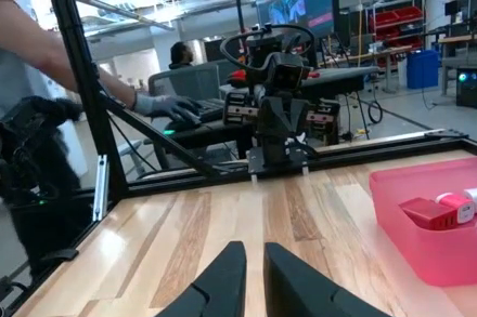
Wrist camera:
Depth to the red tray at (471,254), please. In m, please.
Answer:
About 0.327m
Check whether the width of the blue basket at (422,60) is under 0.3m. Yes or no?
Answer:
No
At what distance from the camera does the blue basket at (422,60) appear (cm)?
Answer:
About 531.3cm
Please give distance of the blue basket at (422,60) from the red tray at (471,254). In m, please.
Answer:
About 6.124m
